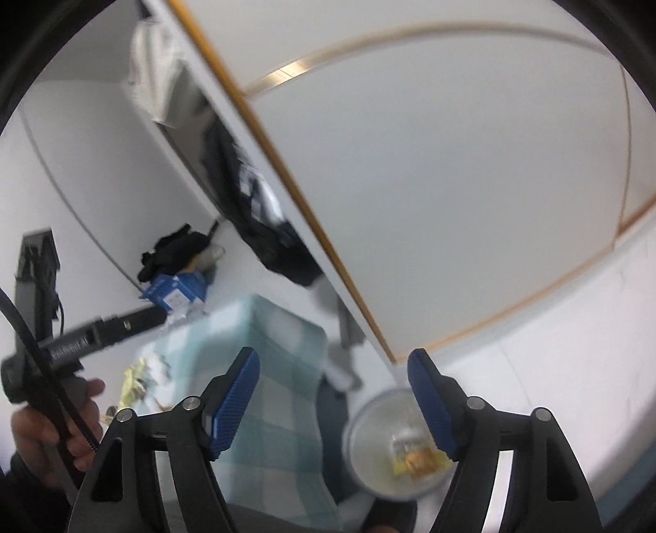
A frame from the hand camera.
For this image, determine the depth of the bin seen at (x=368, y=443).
15.3 inches
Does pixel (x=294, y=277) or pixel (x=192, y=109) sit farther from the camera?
Pixel (x=294, y=277)
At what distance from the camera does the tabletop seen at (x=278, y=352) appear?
15.9 inches
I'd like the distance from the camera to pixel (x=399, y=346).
19.4 inches
